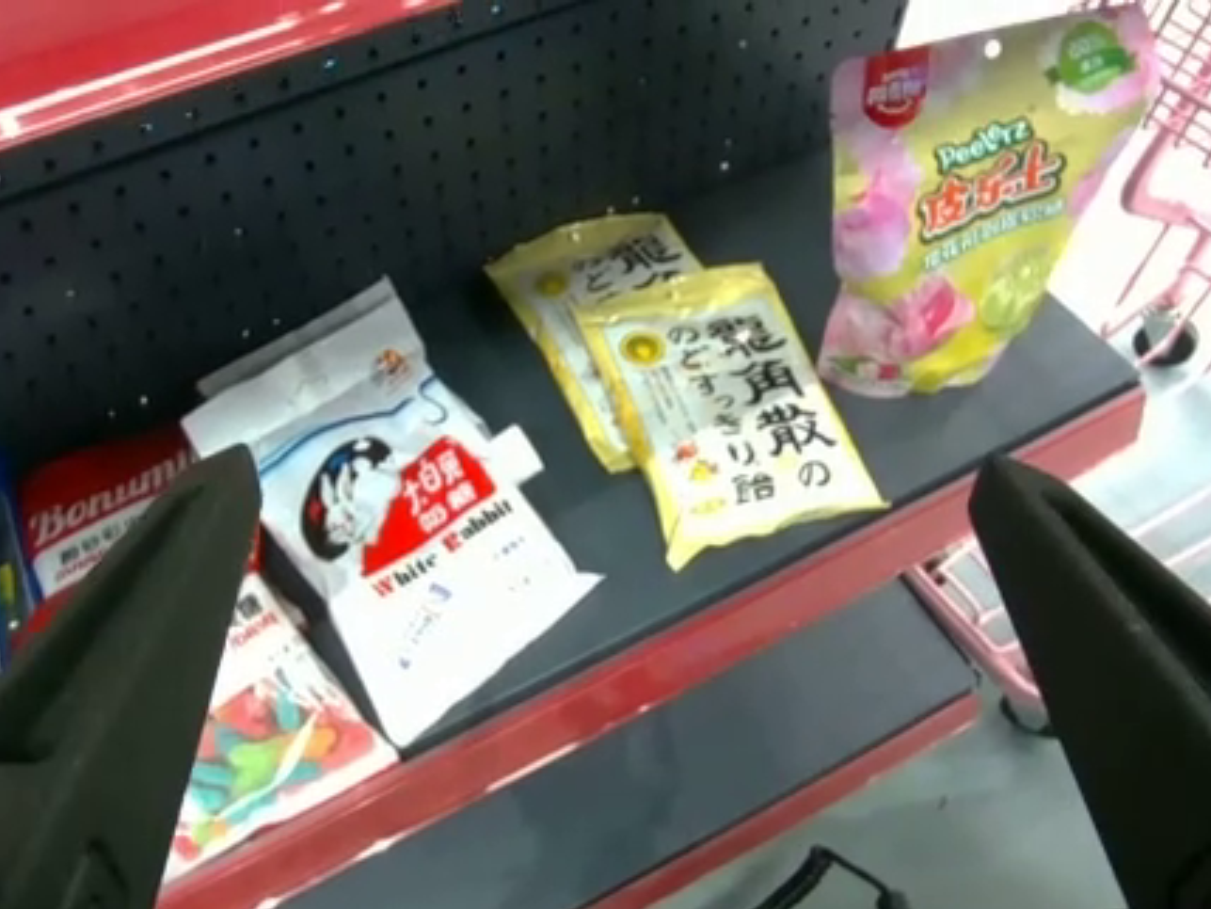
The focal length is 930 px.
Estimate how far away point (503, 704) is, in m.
0.485
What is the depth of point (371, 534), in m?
0.490
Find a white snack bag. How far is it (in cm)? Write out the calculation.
Position in the image: (413, 534)
Edge pixels: (291, 356), (499, 668)
Size in the image = √((499 - 291)² + (668 - 356)²) = 375 px
Real size ≈ 20.8 cm
Depth = focal length · real size / size in the image = 930 · 20.8 / 375 = 51.6 cm
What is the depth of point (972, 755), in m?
0.968
